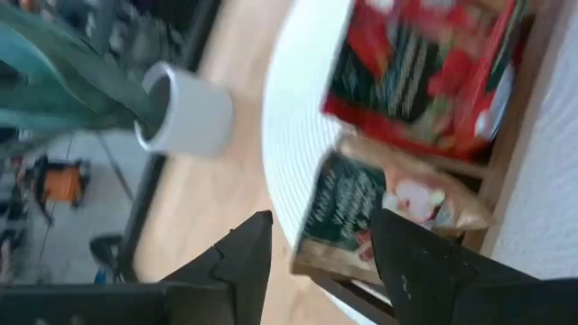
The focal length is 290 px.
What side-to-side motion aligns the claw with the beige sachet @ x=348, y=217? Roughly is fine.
0.02 m right.

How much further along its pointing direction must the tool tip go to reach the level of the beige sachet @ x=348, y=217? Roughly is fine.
Approximately 0.03 m.

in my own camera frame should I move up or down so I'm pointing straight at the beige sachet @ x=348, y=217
Down.

